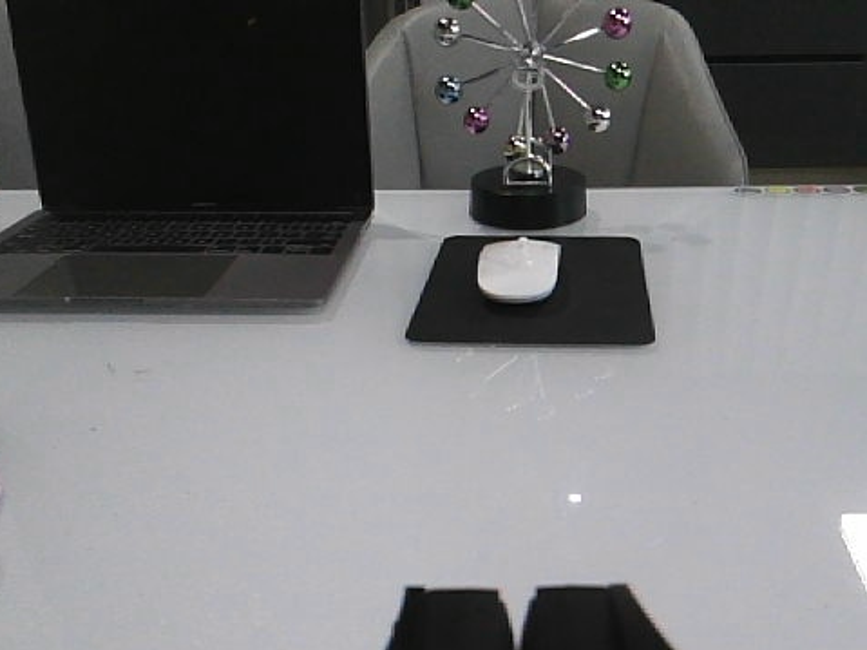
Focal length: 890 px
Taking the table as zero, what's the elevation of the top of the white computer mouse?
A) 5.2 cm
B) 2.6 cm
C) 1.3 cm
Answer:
B
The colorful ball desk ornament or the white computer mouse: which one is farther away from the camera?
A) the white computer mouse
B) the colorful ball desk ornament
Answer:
B
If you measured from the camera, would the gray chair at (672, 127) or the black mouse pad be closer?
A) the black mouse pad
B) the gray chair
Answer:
A
